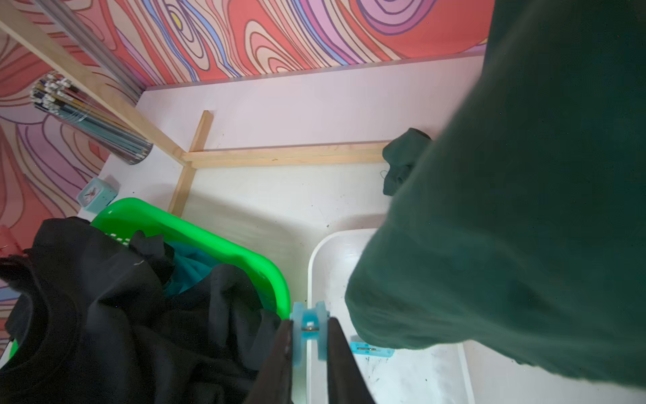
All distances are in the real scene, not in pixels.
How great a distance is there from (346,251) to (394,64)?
1.346 ft

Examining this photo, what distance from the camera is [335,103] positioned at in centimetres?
49.1

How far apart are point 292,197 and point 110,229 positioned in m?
0.318

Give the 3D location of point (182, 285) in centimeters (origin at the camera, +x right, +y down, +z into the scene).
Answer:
(-19.3, 11.6, 33.6)

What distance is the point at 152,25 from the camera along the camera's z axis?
0.541 metres

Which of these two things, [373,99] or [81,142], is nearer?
[373,99]

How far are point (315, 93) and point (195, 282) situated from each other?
0.428 metres

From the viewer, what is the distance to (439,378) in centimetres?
26.2

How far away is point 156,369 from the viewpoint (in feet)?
0.620

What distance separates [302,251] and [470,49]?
52.1 centimetres

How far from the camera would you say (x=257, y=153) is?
43.7 cm

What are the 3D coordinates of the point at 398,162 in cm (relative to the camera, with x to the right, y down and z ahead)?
(13.1, -5.5, 34.3)

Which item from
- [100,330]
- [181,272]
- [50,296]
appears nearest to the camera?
[100,330]

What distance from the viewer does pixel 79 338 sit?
0.220m

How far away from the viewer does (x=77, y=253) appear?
31.5 cm

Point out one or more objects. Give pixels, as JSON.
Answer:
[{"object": "dark green t-shirt", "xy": [525, 209]}]

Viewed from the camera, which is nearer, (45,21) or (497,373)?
(497,373)

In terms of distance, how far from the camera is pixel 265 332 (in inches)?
9.07
